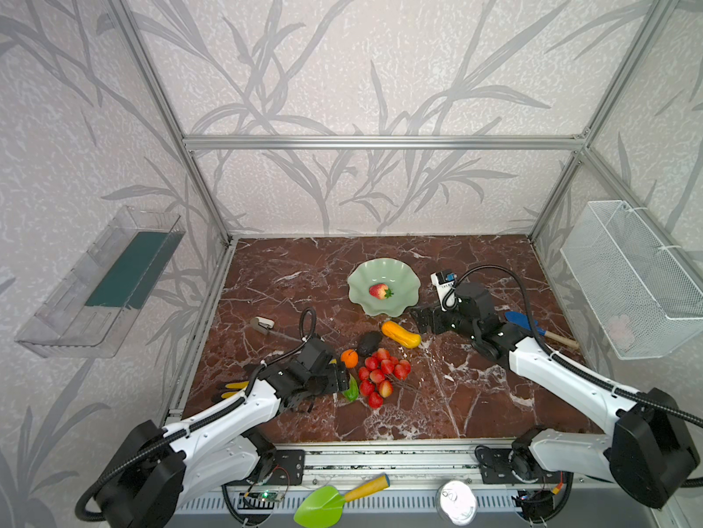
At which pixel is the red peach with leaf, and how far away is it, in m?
(381, 291), 1.029 m
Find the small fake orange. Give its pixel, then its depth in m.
(349, 357), 0.900 m
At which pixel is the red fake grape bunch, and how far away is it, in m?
(379, 371), 0.839 m
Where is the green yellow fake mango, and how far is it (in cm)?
(350, 394), 82.9 cm
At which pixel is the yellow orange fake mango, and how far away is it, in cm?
(411, 340), 92.4 cm
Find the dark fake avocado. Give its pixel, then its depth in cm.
(368, 342), 91.5 cm
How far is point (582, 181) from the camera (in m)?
1.018
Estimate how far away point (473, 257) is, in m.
1.181
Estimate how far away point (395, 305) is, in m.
1.043
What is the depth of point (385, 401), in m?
0.831
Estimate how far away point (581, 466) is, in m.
0.529
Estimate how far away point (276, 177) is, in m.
1.076
